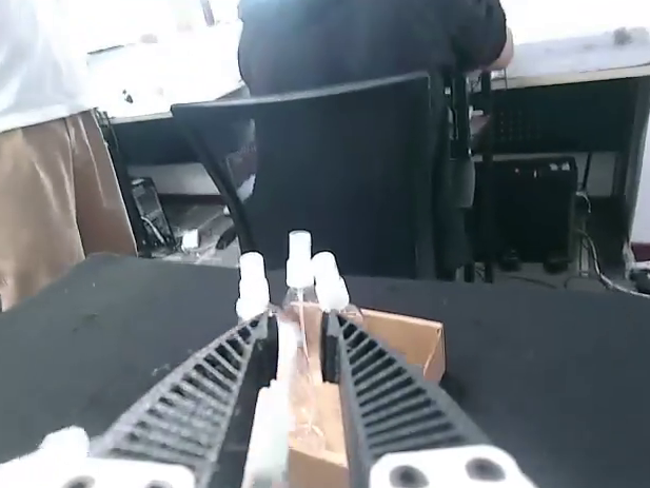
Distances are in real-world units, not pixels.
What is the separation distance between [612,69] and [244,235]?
1.04m

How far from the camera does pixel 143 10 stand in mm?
2082

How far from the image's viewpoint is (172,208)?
7.779 ft

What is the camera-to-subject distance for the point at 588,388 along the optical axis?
363 millimetres

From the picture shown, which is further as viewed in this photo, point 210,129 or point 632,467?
point 210,129

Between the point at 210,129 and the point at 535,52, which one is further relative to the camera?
the point at 535,52

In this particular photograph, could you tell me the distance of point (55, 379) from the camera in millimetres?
483

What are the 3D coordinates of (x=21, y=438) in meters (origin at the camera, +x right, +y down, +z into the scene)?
(-0.271, 0.174, 0.423)

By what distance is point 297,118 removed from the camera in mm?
712

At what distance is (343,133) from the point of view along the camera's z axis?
2.326ft

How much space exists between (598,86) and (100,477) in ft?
5.24

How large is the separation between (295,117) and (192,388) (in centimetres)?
65.2

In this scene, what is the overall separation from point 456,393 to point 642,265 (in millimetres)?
1357

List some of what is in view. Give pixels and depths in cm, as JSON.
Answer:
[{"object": "cardboard box", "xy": [407, 335], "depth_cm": 40.5}]

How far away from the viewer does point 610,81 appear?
1353 mm

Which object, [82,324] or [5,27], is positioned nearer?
[82,324]

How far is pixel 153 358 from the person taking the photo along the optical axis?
483 mm

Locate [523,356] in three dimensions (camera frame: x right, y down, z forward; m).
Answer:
(0.163, 0.093, 0.399)
